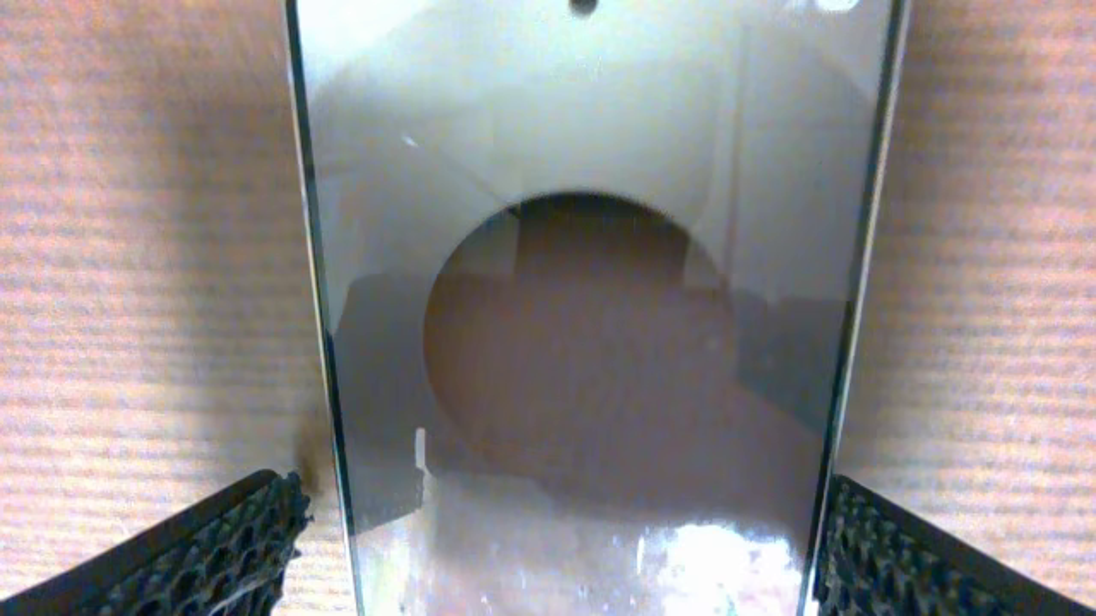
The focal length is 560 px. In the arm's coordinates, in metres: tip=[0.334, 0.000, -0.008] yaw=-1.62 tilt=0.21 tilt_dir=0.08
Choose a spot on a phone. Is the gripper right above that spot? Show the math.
Phone: pixel (591, 165)
Spot straight below the gripper: (546, 503)
Offset right in the image ~ 0.006 m
Offset up in the image ~ 0.056 m
Image right, in the arm's axes = (cos(yaw), sin(yaw)) = (cos(-1.62), sin(-1.62)) = (-0.049, -0.999)
Image up, in the arm's axes = (-sin(yaw), cos(yaw)) = (0.999, -0.049)
Move = offset right * image right + offset up * image up = 0.006 * (-0.049, -0.999) + 0.056 * (0.999, -0.049) = (0.056, -0.009) m
Target = tip + move = (0.334, 0.000) + (0.056, -0.009) = (0.390, -0.009) m
Length of the move = sqrt(0.056**2 + (-0.009)**2) = 0.057 m
Lined up (within 0.02 m)? 0.057 >= 0.02, so no
